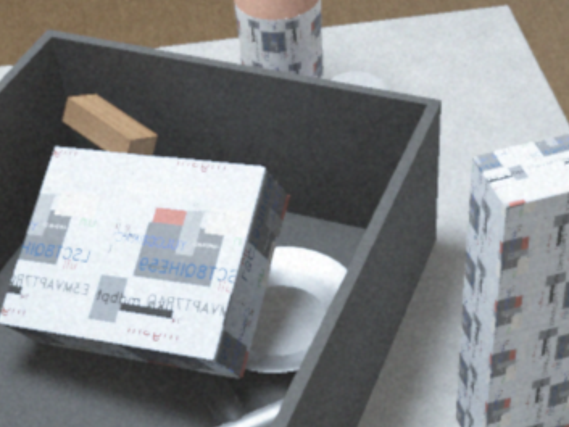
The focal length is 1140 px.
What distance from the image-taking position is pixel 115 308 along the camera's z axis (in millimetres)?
958

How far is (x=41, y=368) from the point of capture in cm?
102.5

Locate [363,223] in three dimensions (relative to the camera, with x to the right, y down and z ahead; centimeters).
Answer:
(7.8, 1.0, 112.9)

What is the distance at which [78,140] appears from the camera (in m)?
1.21

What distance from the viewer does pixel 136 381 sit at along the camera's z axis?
1.01 meters

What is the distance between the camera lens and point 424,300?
1.06 m

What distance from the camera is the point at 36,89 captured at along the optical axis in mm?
1115

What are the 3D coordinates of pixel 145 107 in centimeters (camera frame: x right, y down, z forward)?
(-13.7, -10.5, 113.6)

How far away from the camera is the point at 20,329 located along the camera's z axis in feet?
3.29

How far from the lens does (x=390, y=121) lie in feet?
3.38

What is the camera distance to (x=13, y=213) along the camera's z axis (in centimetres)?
112.2

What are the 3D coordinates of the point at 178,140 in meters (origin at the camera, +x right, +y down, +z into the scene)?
(-0.107, -0.073, 1.151)
